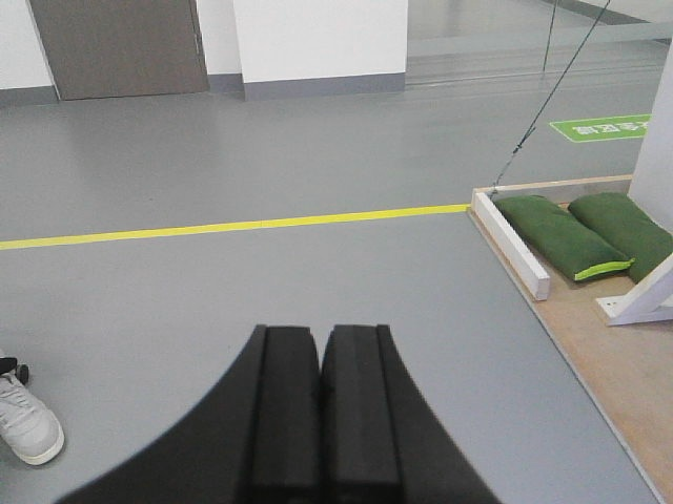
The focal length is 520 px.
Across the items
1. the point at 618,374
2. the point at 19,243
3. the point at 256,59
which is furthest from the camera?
the point at 256,59

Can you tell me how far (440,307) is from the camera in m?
1.450

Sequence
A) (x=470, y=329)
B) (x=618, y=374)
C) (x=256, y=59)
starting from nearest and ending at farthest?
(x=618, y=374)
(x=470, y=329)
(x=256, y=59)

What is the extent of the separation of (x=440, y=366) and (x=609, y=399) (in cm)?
36.7

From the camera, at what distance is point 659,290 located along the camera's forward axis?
1.288 m

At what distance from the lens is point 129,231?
188.5cm

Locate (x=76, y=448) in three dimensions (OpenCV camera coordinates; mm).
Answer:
(-530, 474, 1127)

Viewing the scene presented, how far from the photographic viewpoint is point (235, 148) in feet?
8.138

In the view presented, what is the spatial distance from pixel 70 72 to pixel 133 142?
3.012ft

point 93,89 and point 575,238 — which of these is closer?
point 575,238

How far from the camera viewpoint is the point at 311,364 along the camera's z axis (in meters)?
0.124

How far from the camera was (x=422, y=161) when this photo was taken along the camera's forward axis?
7.417ft

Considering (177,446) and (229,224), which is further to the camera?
(229,224)

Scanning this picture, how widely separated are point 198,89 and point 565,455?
2.849 meters

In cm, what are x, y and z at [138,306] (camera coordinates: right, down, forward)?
(-53.7, 22.5, 152.0)

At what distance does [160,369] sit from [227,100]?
2.117m

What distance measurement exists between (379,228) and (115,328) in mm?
896

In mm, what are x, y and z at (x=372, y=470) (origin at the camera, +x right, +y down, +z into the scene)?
(8, 40, 87)

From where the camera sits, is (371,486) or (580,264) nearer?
(371,486)

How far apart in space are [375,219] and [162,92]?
6.521 feet

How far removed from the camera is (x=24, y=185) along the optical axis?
7.396 feet

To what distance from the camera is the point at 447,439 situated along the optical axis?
0.341 ft

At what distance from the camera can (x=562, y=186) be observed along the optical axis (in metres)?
1.825
